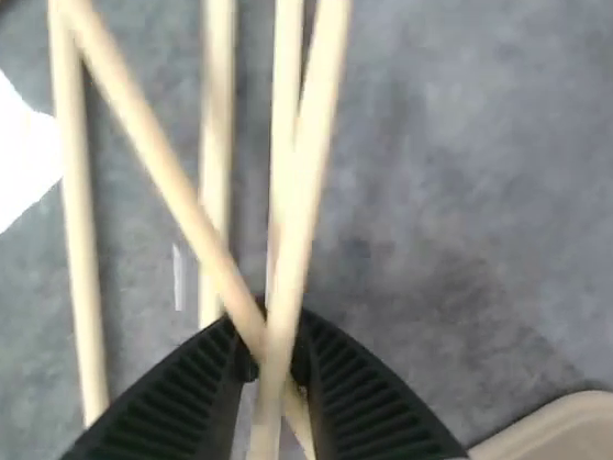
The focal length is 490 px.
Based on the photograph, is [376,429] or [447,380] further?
[447,380]

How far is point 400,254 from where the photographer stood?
0.119 m

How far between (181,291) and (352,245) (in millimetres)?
42

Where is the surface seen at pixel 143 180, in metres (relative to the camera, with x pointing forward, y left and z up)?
(0.110, 0.036, 0.011)

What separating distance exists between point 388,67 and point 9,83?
79 millimetres

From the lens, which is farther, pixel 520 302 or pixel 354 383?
pixel 520 302

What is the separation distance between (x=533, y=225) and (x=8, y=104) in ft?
0.394

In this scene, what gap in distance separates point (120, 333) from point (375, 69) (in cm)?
8.5

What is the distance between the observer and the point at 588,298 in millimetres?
125

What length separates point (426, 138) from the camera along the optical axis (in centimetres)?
11.2

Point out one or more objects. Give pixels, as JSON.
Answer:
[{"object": "wooden chopstick", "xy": [300, 175]}]

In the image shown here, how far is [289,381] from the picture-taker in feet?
0.376

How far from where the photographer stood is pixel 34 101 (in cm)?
10.5

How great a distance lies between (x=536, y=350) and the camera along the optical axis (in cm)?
12.8

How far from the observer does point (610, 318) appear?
0.127m

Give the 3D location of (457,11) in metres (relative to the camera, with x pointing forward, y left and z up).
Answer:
(0.105, -0.032, 0.046)

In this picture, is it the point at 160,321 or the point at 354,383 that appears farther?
the point at 160,321

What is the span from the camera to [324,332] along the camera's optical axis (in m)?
0.111
